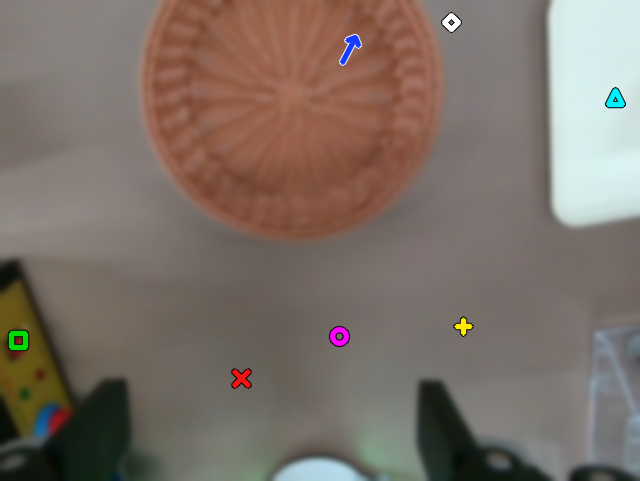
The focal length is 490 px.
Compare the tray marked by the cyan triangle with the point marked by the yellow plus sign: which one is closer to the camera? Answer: The closer one is the tray marked by the cyan triangle.
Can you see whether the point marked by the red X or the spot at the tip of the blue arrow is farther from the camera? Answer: The point marked by the red X sits farther back.
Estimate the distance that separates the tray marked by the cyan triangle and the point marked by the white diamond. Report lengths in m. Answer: Close to 0.198 m.
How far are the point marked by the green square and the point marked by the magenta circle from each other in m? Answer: Approximately 0.381 m.
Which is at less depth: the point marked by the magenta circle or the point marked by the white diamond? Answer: The point marked by the white diamond sits closer.
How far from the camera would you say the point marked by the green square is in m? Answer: About 0.564 m from the camera.
